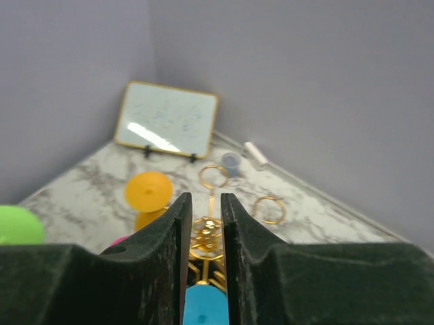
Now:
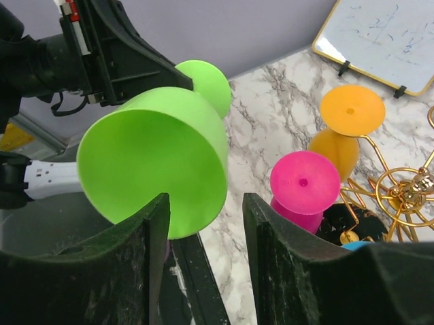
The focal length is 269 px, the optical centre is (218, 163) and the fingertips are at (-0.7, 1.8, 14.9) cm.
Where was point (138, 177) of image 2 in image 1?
out of view
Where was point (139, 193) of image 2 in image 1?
out of view
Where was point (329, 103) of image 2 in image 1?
[131, 190]
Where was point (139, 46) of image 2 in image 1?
out of view
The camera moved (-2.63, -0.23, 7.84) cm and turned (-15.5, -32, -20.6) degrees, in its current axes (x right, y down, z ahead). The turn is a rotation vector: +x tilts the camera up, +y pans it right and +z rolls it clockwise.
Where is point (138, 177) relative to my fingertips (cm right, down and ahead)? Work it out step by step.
Match in image 1: out of view, so can't triangulate
Estimated depth ≈ 17.2 cm
Right of the camera = (x − centre x) × depth / focal length = (138 − 218) × 17.2 / 269 = -5.1 cm
Down from the camera = (y − centre y) × depth / focal length = (177 − 163) × 17.2 / 269 = 0.9 cm
From the fingertips = (right, down, depth) − fingertips = (-5.1, 0.9, 17.2) − (-0.7, 1.8, 14.9) = (-4.4, -0.9, 2.3) cm
Would the fingertips close on that exact spot? no
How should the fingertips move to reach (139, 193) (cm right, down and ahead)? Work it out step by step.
Match in image 1: out of view, so can't triangulate
Estimated depth ≈ 17.2 cm
Right of the camera = (x − centre x) × depth / focal length = (139 − 218) × 17.2 / 269 = -5.1 cm
Down from the camera = (y − centre y) × depth / focal length = (193 − 163) × 17.2 / 269 = 1.9 cm
From the fingertips = (right, down, depth) − fingertips = (-5.1, 1.9, 17.2) − (-0.7, 1.8, 14.9) = (-4.4, 0.1, 2.3) cm
Would the fingertips close on that exact spot? no
